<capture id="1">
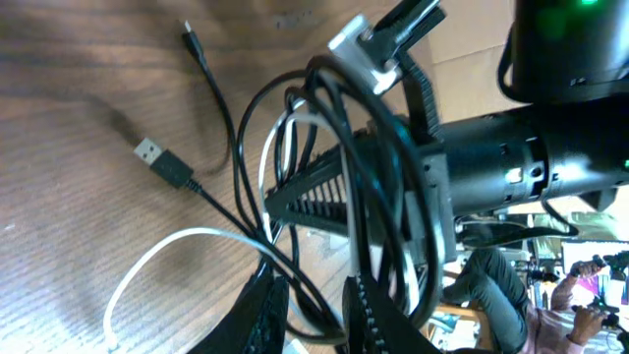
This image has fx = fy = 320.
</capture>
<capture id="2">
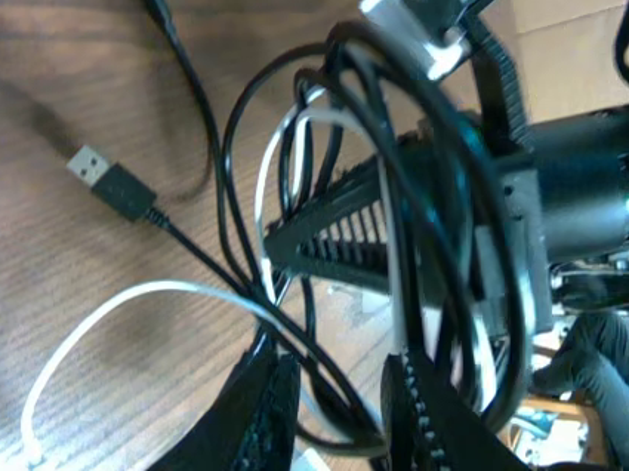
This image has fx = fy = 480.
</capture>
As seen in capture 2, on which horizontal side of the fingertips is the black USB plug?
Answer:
Left.
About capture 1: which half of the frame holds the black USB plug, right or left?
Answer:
Left.
